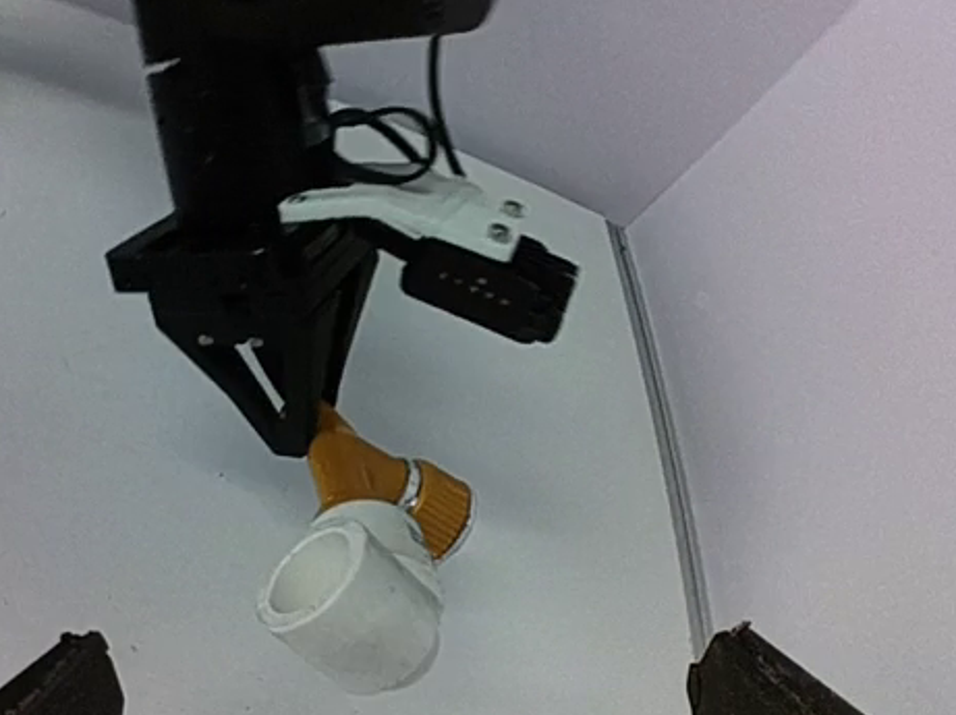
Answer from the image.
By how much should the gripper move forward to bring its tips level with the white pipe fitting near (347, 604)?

5.5 cm.

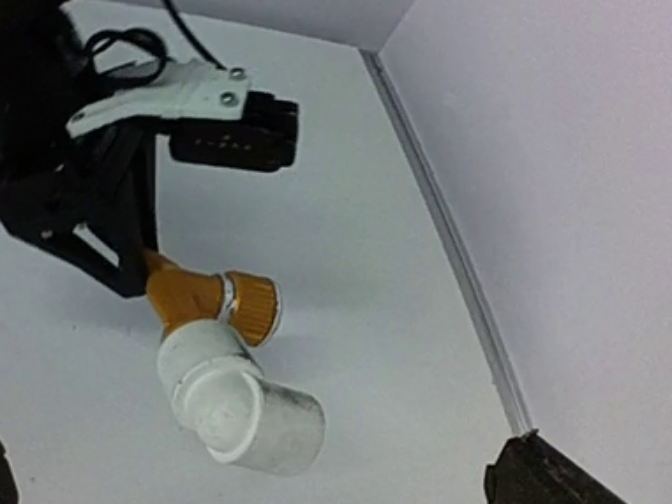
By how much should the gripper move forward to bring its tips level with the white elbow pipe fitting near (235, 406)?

8.1 cm.

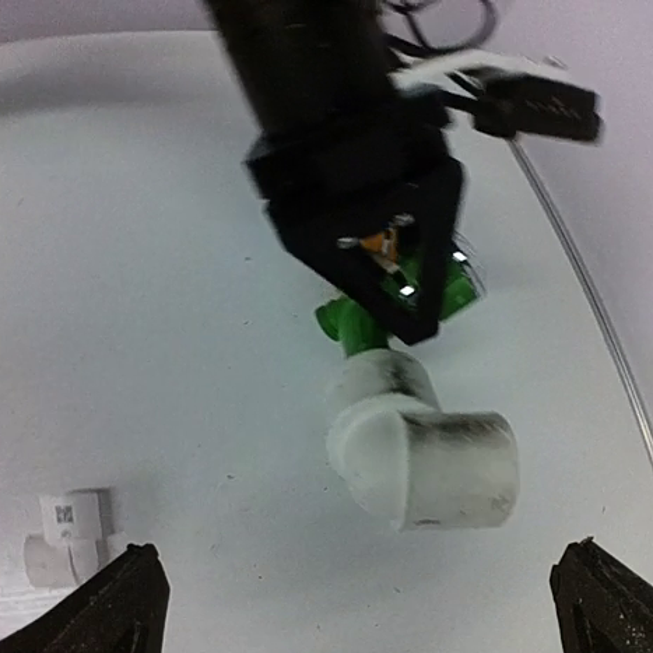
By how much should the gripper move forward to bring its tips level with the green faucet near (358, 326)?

12.8 cm.

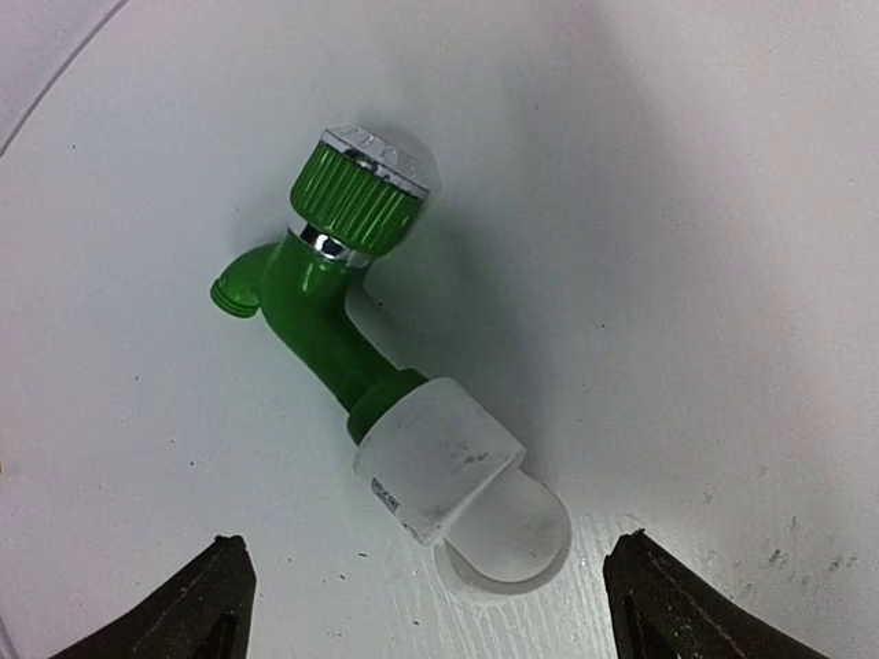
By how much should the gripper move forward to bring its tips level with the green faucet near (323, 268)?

7.2 cm.

